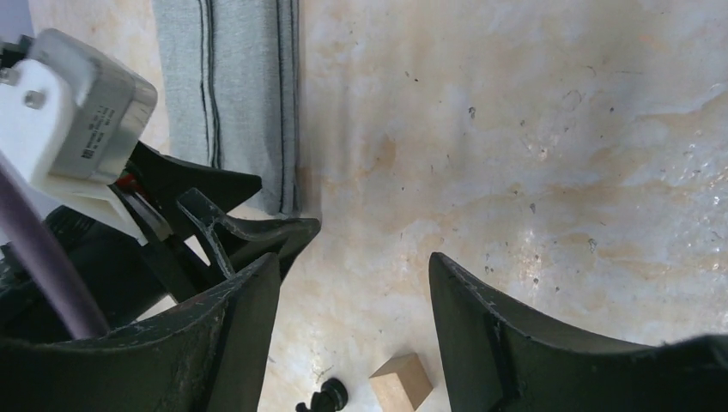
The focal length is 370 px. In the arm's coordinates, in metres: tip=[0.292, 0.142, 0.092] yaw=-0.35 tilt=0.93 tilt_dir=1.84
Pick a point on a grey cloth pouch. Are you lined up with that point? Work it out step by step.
Grey cloth pouch: pixel (228, 39)
Going straight down, the gripper lands at: (442, 226)
Error right in the image: about -0.187 m
Error up in the image: about 0.130 m
Image right, in the arm's axes = (cos(yaw), sin(yaw)) = (cos(-0.35), sin(-0.35)) = (0.939, -0.343)
Image up, in the arm's axes = (-sin(yaw), cos(yaw)) = (0.343, 0.939)
Move = error right * image right + error up * image up = -0.187 * (0.939, -0.343) + 0.130 * (0.343, 0.939) = (-0.131, 0.186) m
Goal = tip + move = (0.292, 0.142) + (-0.131, 0.186) = (0.161, 0.328) m
Length of the move = sqrt((-0.131)^2 + 0.186^2) = 0.228 m
Lined up (within 0.02 m)? 0.228 >= 0.02, so no
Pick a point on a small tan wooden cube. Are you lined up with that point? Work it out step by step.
Small tan wooden cube: pixel (400, 382)
Going straight down, the gripper lands at: (442, 226)
Error right in the image: about -0.014 m
Error up in the image: about -0.092 m
Image right, in the arm's axes = (cos(yaw), sin(yaw)) = (cos(-0.35), sin(-0.35)) = (0.939, -0.343)
Image up, in the arm's axes = (-sin(yaw), cos(yaw)) = (0.343, 0.939)
Move = error right * image right + error up * image up = -0.014 * (0.939, -0.343) + (-0.092) * (0.343, 0.939) = (-0.045, -0.082) m
Goal = tip + move = (0.292, 0.142) + (-0.045, -0.082) = (0.247, 0.060) m
Length of the move = sqrt((-0.045)^2 + (-0.082)^2) = 0.094 m
Lined up (within 0.02 m)? 0.094 >= 0.02, so no
